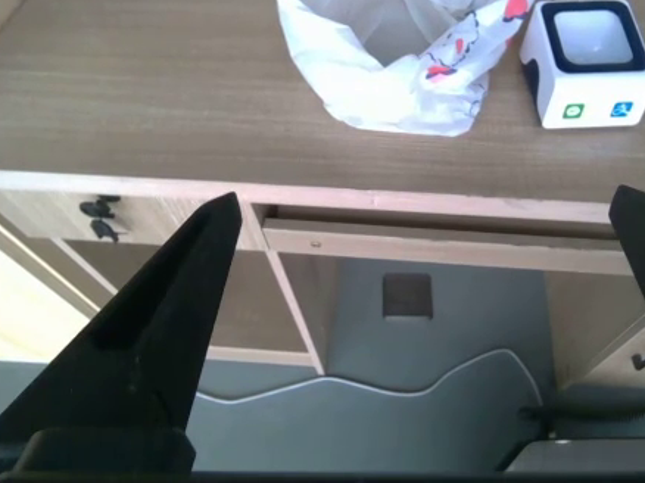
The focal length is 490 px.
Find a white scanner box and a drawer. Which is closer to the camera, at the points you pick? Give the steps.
White scanner box: pixel (589, 71), depth ≈ 41.6 cm
Drawer: pixel (46, 215), depth ≈ 51.0 cm
Comparison: 41.6 < 51.0
Closer to the camera: white scanner box
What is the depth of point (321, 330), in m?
0.944
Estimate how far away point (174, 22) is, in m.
0.541
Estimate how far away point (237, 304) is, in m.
0.980
